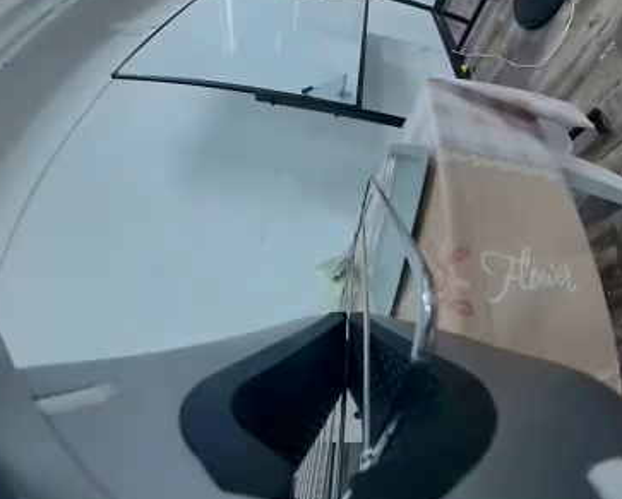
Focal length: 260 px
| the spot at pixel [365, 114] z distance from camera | 26.6 in. |
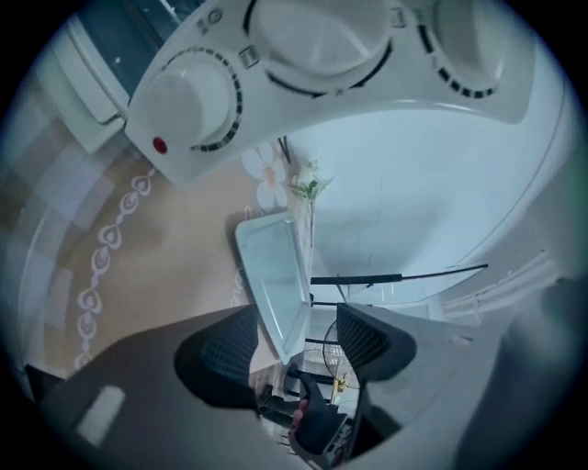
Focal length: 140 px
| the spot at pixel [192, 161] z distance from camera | 2.8 in. |
